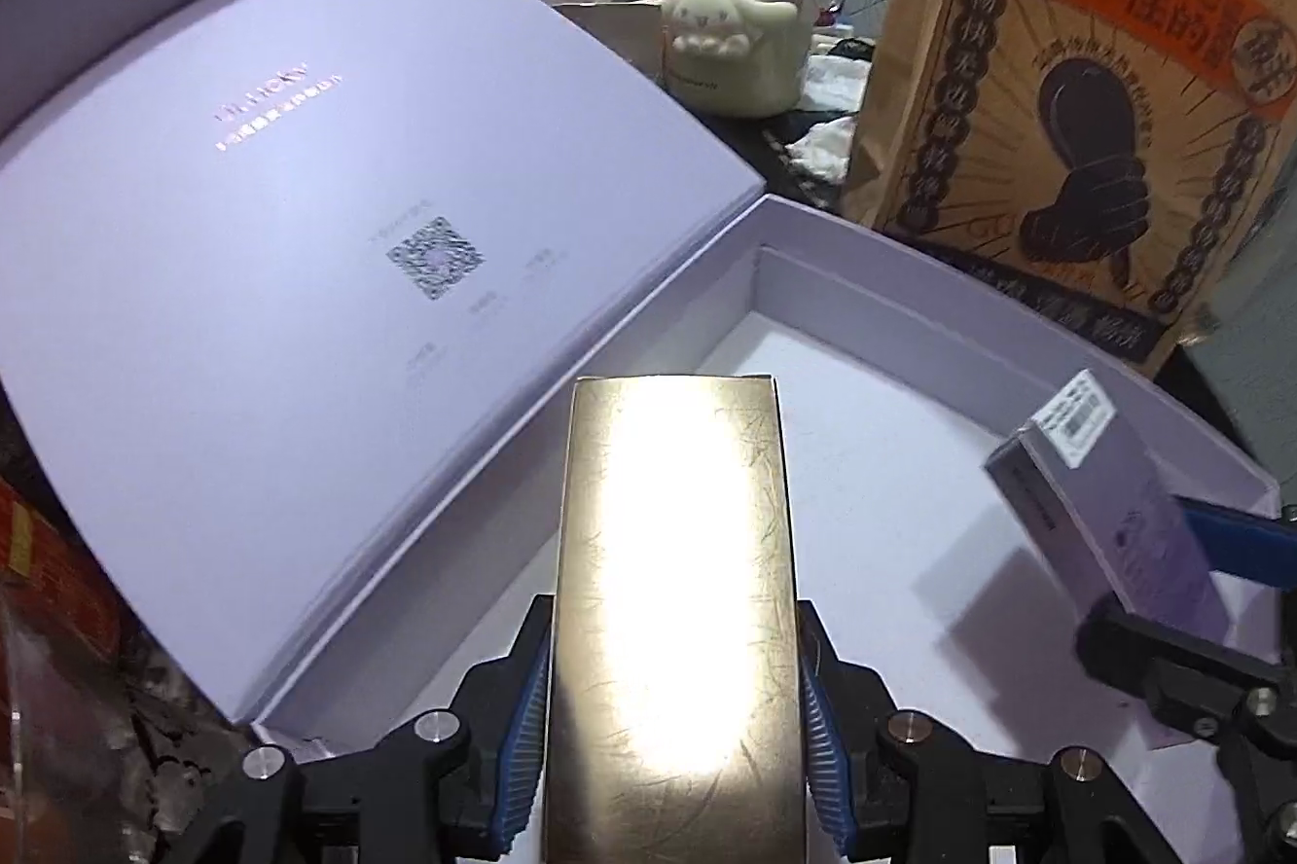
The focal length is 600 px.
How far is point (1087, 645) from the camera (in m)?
0.104
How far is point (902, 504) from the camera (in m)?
0.188
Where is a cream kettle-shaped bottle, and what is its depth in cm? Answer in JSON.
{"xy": [737, 8], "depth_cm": 26.0}
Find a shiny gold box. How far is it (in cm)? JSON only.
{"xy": [671, 737], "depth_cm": 9.3}
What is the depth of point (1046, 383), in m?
0.176
